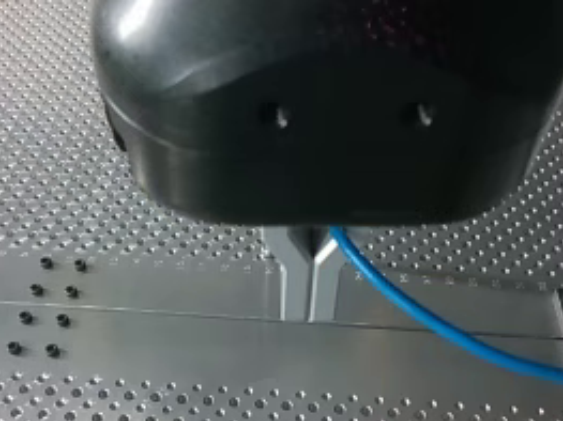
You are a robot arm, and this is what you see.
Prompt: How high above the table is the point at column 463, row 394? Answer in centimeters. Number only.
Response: 0.0

